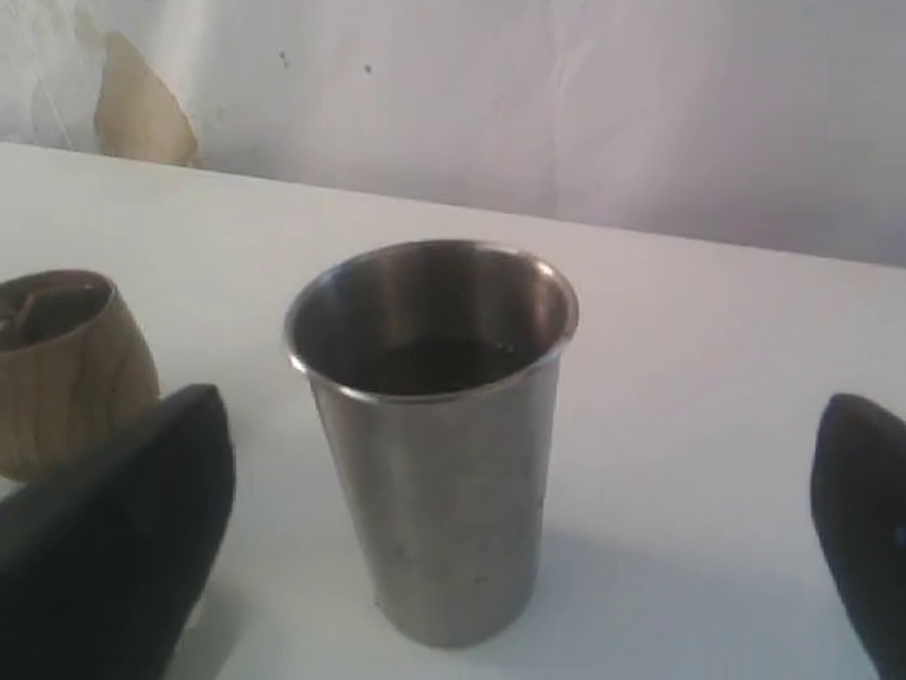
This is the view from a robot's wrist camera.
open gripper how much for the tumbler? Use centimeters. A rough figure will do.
7
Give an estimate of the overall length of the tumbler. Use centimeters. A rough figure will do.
13
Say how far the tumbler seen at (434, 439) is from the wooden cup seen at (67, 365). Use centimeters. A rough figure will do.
20
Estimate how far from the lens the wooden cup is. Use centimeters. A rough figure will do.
34
